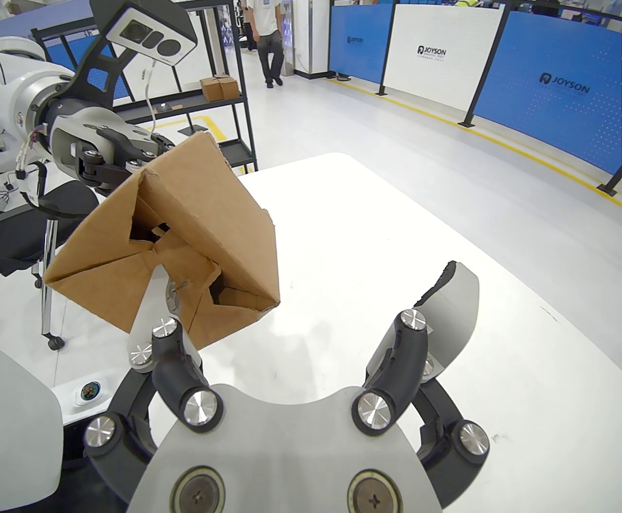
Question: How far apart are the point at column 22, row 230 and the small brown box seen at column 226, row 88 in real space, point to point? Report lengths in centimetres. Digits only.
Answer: 108.9

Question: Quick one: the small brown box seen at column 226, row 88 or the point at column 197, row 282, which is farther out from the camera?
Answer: small brown box seen at column 226, row 88

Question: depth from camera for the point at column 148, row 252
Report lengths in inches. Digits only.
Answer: 4.6

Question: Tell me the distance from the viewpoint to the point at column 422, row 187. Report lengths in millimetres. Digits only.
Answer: 1626

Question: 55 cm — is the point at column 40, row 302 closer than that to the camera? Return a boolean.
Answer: False

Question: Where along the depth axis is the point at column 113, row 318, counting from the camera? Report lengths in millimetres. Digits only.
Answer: 128

